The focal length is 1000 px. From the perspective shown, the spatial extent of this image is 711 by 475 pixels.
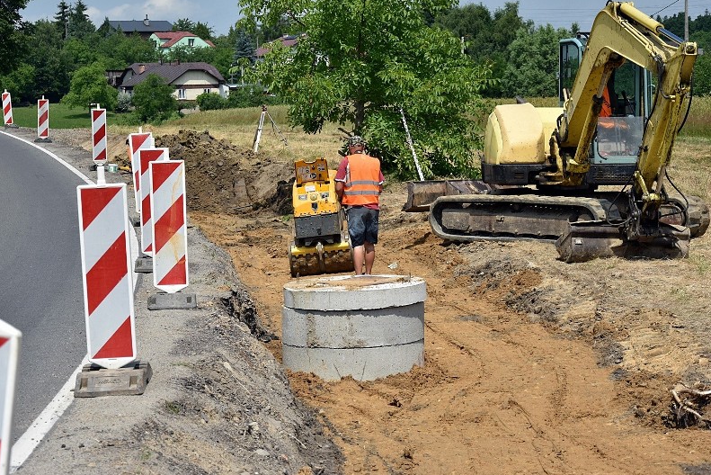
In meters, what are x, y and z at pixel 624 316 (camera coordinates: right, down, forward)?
(2.83, 0.83, 10.52)

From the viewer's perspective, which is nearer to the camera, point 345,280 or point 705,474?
point 705,474

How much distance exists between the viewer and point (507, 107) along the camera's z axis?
15930mm

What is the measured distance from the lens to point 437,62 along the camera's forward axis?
22372 millimetres

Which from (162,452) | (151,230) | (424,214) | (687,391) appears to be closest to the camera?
(162,452)

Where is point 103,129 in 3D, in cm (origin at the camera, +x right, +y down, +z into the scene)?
(-575, -245, 2281)

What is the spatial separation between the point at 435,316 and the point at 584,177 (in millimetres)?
4329

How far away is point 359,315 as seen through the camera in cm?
892

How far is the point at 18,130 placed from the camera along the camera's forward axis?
36.5 meters

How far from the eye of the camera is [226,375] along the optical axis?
7512 mm

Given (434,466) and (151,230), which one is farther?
(151,230)

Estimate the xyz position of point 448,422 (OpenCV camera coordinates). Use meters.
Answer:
(0.74, 1.48, 8.02)

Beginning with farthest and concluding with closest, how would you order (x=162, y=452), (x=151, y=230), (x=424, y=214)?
1. (x=424, y=214)
2. (x=151, y=230)
3. (x=162, y=452)

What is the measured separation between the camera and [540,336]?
35.8 feet

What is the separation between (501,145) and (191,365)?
9353 millimetres

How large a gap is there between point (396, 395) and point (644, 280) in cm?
457

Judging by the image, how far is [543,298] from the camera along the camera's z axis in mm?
12124

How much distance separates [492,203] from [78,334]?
27.8ft

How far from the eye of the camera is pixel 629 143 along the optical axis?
573 inches

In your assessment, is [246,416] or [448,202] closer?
[246,416]

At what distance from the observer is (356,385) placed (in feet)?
29.4

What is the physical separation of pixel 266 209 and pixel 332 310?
13037 mm

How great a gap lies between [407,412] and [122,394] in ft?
8.76
